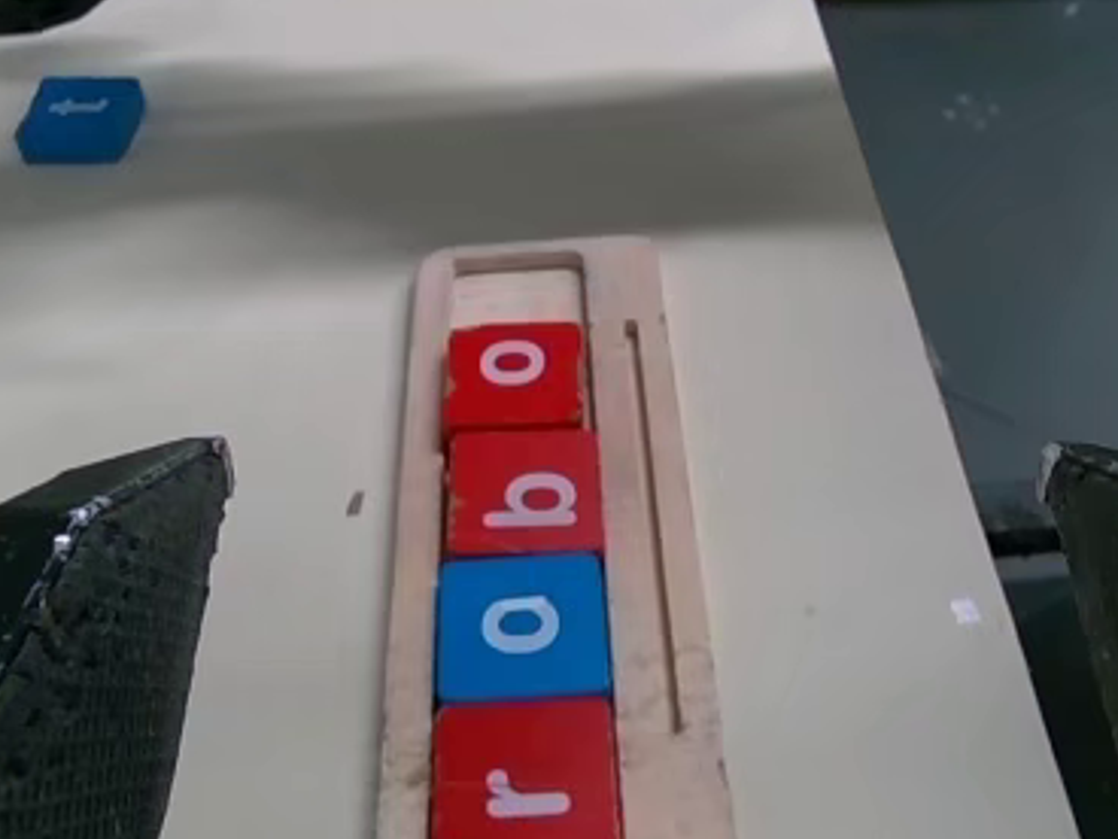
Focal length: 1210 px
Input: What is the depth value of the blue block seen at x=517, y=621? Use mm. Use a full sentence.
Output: The estimated depth of the blue block seen at x=517, y=621 from the camera is 225 millimeters.
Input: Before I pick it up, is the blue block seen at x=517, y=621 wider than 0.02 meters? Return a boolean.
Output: True
